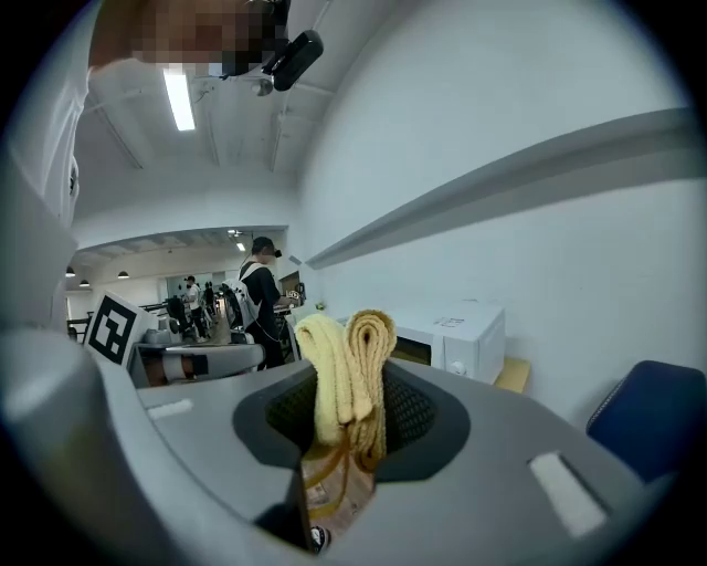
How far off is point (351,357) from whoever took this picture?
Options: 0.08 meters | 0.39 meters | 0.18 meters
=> 0.08 meters
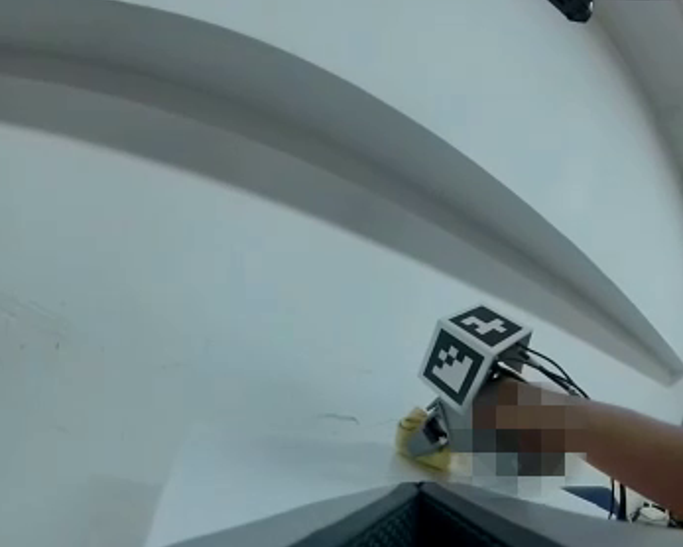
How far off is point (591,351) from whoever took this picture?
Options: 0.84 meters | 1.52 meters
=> 0.84 meters
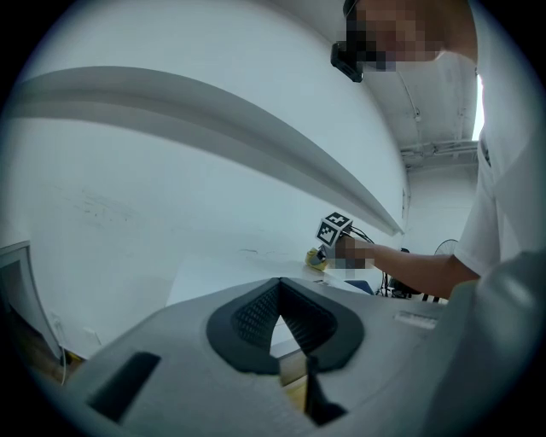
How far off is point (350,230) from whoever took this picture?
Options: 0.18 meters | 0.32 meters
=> 0.32 meters
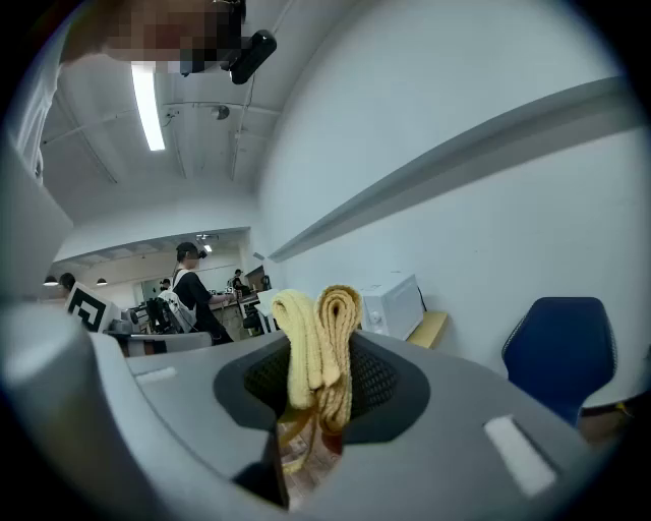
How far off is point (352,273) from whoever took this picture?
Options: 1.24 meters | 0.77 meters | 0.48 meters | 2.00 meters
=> 1.24 meters
